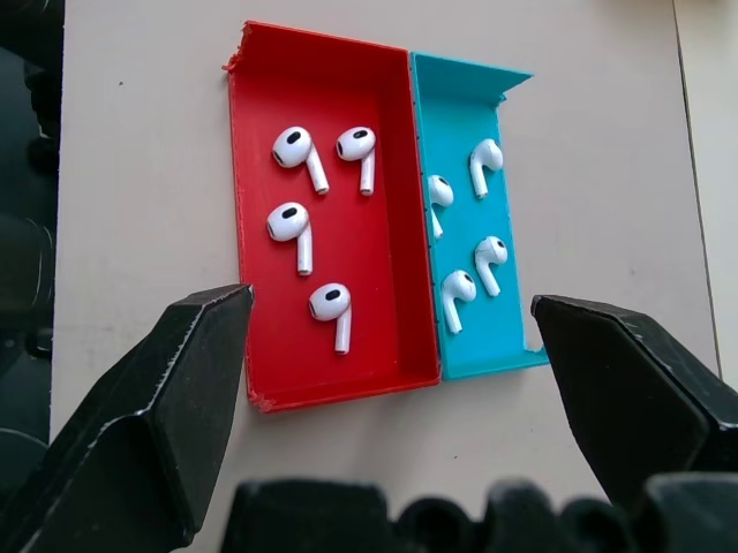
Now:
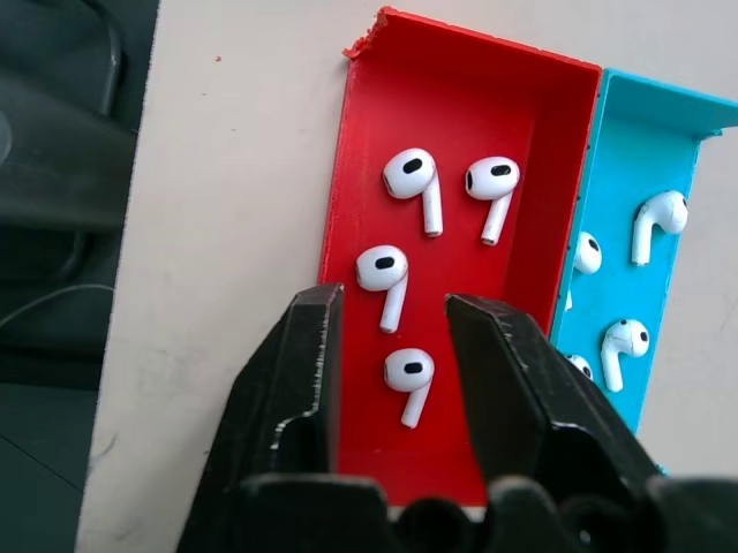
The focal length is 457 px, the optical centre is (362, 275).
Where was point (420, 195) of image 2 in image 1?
[304, 162]
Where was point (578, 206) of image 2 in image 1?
[420, 143]
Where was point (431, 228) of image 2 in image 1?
[320, 186]
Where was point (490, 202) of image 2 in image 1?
[360, 161]
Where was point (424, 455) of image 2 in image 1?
[363, 377]
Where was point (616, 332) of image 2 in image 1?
[481, 247]
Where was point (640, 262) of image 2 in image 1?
[482, 193]
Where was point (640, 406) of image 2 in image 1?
[518, 303]
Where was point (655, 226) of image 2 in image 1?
[484, 167]
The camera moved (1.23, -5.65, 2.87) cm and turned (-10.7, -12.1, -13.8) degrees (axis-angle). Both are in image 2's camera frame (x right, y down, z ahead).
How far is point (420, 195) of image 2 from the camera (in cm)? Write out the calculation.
Match in image 1: (304, 162)
Lens distortion: small
Corrected for the turn = (304, 162) rotated by (10.7, 12.1, 13.8) degrees = (441, 66)
Shift in y = 66 - 195 = -129 px
Pixels from centre = 66 - 275 = -209 px
Depth = (focal length * move down - pixels from centre * move ahead) / shift = (457 * (-5.65) - (-209) * 2.87) / (-129) = (-2582.05 - (-599.83)) / (-129) = -1982.22 / (-129) = 15.4 cm
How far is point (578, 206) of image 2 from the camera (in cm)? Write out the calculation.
Match in image 1: (420, 143)
Lens distortion: small
Corrected for the turn = (420, 143) rotated by (10.7, 12.1, 13.8) degrees = (576, 66)
Shift in y = 66 - 206 = -140 px
Pixels from centre = 66 - 275 = -209 px
Depth = (focal length * move down - pixels from centre * move ahead) / shift = (457 * (-5.65) - (-209) * 2.87) / (-140) = (-2582.05 - (-599.83)) / (-140) = -1982.22 / (-140) = 14.2 cm
